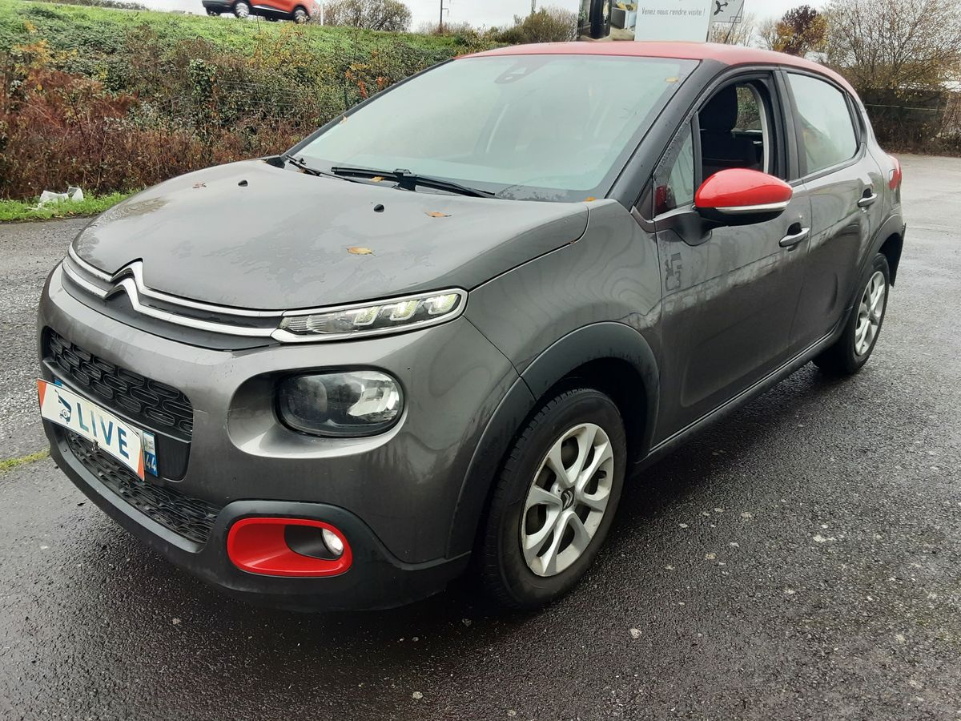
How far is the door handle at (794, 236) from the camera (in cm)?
260.7
